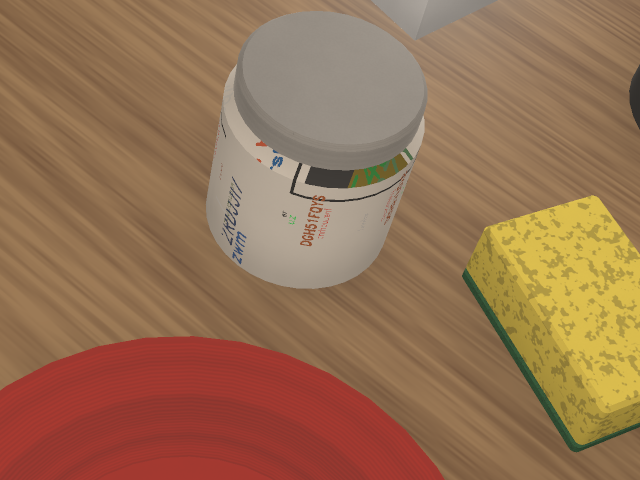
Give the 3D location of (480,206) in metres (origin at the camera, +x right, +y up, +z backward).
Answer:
(0.079, 0.016, -0.557)

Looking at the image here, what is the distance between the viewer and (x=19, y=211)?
1.660 ft

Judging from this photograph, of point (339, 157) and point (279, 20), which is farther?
point (279, 20)

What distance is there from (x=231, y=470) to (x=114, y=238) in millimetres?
123

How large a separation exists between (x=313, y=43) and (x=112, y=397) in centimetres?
16.3

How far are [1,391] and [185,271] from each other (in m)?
0.103

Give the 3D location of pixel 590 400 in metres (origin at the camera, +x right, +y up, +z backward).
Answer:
(0.109, -0.065, -0.460)

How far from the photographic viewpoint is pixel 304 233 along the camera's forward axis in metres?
0.470

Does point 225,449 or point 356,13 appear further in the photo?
point 356,13

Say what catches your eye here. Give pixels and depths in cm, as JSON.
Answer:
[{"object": "jar", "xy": [314, 148], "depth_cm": 43.3}]

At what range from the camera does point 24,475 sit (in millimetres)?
423

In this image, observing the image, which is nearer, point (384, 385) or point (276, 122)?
point (276, 122)

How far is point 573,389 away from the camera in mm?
469

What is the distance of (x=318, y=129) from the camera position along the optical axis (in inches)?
17.16

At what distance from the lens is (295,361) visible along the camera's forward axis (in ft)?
1.527

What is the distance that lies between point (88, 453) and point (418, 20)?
0.990ft

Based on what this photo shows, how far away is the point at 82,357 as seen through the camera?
17.67 inches

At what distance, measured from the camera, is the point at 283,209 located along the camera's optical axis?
1.509 ft
